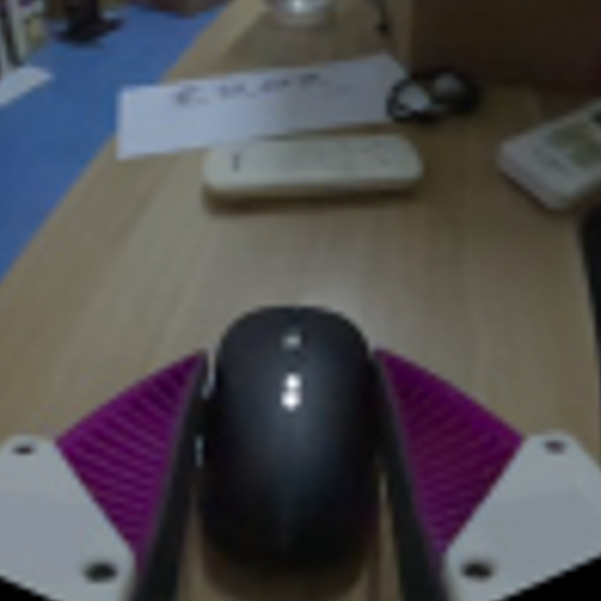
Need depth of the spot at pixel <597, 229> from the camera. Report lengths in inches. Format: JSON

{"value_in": 10.2}

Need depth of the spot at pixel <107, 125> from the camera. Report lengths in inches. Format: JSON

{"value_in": 65.1}

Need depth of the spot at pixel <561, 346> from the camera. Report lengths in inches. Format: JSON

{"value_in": 8.8}

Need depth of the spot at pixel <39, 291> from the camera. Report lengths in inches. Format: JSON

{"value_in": 9.4}

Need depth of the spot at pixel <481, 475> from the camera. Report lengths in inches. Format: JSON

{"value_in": 4.0}

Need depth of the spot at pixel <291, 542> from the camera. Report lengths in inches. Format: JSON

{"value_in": 5.1}

